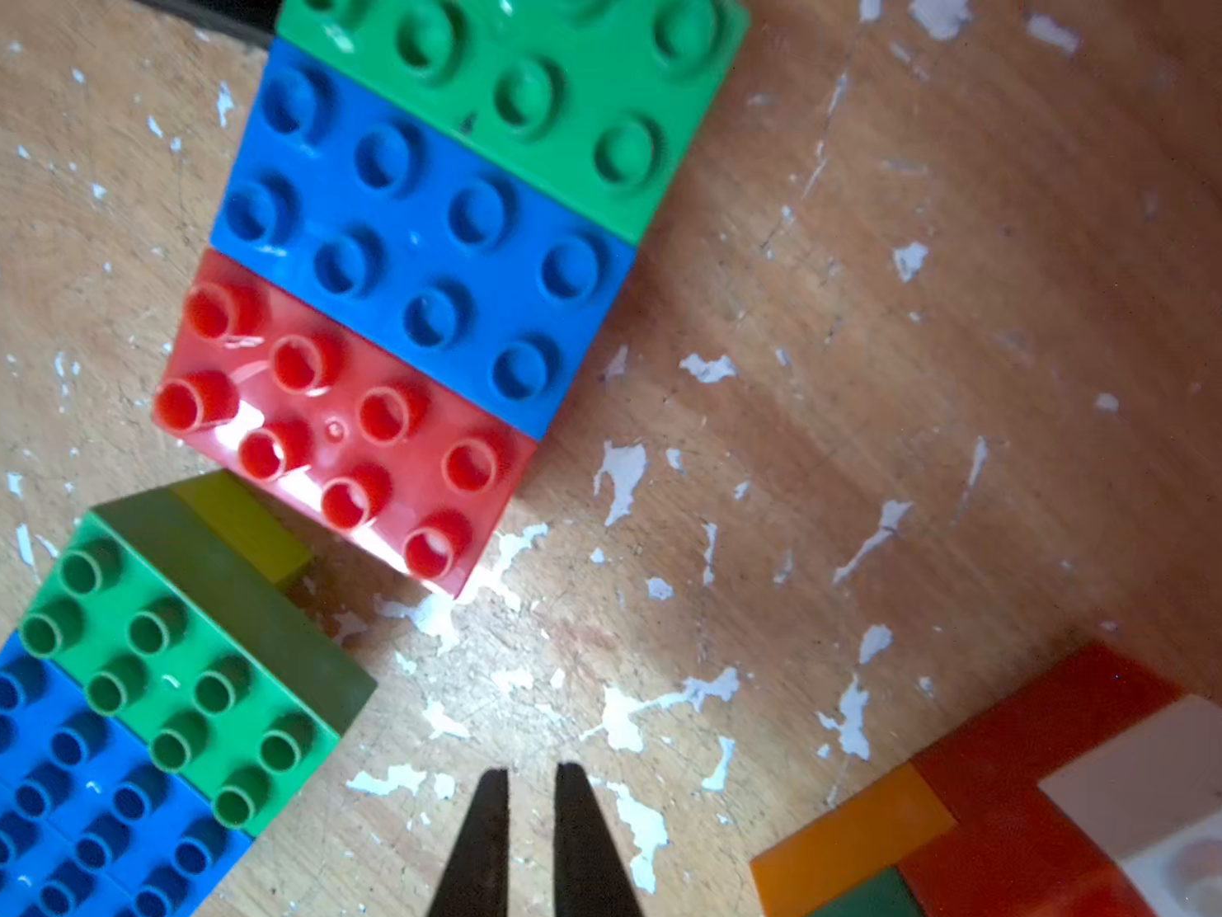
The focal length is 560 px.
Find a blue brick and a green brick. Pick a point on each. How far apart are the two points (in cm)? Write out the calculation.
Blue brick: at (448, 262), depth ≈ 9.6 cm
Green brick: at (157, 616), depth ≈ 10.5 cm
Gap in the image plane ≈ 8.2 cm
Depth gap = 10.5 - 9.6 = 0.9 cm
Total distance = sqrt(gap in the image plane^2 + depth gap^2) = sqrt(8.2^2 + 0.9^2) = 8.2 cm
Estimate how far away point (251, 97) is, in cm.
12.7
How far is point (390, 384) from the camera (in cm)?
10.0
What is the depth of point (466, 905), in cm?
6.7
